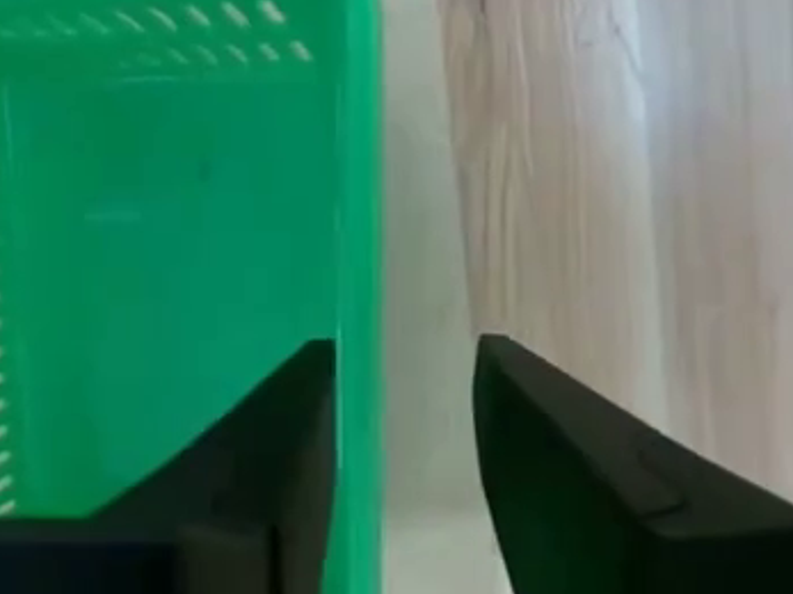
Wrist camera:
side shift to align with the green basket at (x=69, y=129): Left 7.7cm.
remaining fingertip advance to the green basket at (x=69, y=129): 9.0cm.
